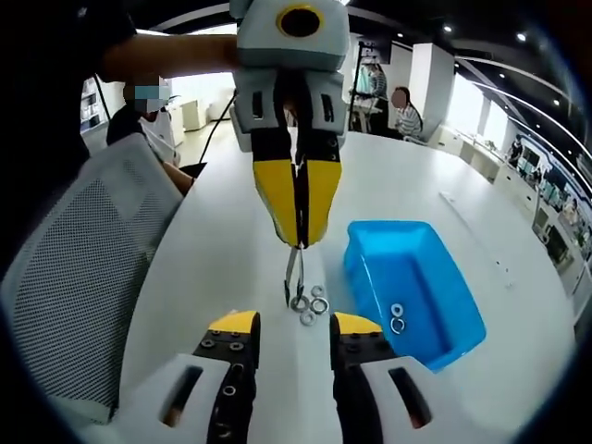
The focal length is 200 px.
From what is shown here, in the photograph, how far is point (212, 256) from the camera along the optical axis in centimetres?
22.4

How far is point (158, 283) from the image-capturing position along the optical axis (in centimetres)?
18.4

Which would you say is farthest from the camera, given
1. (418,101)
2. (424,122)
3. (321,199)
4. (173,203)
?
(418,101)

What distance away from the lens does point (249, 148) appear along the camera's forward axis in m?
0.108

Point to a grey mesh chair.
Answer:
[75, 277]

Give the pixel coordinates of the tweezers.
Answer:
[289, 269]

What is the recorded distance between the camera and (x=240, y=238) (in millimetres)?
252

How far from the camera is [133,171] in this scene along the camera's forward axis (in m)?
0.217

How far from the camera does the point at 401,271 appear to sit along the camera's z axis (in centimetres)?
21.9

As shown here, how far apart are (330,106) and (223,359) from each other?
152 mm

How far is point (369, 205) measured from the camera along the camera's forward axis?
32.5 centimetres

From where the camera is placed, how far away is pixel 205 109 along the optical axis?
3442 mm

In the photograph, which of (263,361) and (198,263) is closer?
(263,361)

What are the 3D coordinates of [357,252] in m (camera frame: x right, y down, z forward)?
(0.059, 0.025, 0.184)

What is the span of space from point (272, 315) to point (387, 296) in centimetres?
12.6

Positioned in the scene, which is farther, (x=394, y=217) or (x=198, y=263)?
(x=394, y=217)

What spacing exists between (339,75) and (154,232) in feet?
1.057

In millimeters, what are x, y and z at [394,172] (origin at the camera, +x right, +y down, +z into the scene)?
(251, -138, 447)

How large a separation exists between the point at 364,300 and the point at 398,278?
0.076 metres
